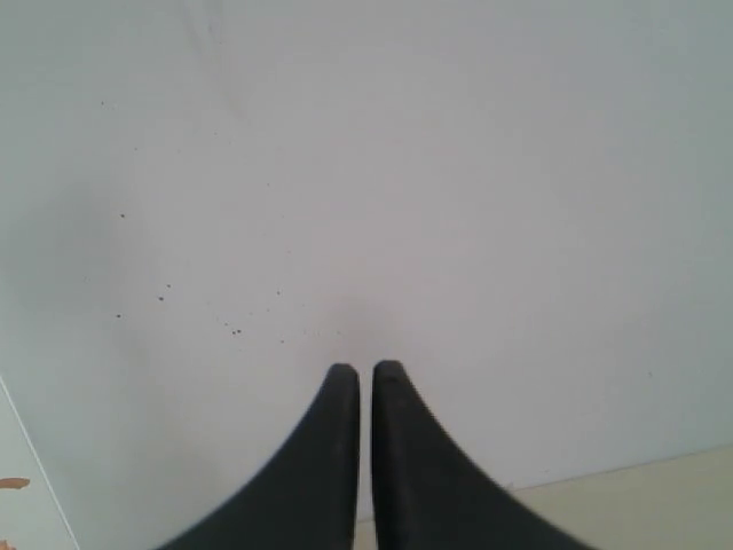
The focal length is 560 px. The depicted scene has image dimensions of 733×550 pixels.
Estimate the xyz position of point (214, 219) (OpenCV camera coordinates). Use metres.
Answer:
(-0.174, -0.036, 0.654)

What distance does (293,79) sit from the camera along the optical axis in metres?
0.595

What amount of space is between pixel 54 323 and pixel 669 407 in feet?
2.392

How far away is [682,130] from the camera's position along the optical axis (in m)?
0.552

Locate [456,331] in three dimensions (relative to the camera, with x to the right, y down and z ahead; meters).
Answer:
(0.107, 0.095, 0.662)

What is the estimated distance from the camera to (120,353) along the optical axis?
2.319ft

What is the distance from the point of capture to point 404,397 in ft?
0.324

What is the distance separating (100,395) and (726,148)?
0.756m

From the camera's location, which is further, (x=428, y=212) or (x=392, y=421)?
(x=428, y=212)

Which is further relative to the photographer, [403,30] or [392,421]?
[403,30]

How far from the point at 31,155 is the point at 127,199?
0.125 metres

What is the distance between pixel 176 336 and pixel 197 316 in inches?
1.48

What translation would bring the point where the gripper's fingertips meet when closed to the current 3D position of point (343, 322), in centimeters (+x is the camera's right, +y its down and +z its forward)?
(-2.5, 5.3, 54.6)

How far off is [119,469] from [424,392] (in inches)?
15.99

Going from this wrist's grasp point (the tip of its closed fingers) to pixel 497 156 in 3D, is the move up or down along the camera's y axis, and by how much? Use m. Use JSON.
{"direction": "up", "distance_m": 0.131}

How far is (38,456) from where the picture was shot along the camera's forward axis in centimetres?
75.1

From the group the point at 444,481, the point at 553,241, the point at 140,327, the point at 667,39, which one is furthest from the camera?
the point at 140,327

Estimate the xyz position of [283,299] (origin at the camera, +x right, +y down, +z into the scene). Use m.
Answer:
(-0.096, 0.058, 0.663)

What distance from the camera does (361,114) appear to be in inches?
23.69

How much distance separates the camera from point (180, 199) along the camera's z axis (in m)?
0.655

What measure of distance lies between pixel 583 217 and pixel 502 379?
0.211 m

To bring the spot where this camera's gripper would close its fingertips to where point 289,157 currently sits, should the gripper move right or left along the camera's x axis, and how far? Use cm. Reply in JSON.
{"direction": "left", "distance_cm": 8.3}

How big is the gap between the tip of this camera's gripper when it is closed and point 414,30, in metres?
0.514

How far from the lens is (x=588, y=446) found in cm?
66.1

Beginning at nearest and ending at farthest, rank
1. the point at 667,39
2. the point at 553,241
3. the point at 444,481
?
the point at 444,481 < the point at 667,39 < the point at 553,241

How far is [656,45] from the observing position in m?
0.536

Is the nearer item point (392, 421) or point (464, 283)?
point (392, 421)
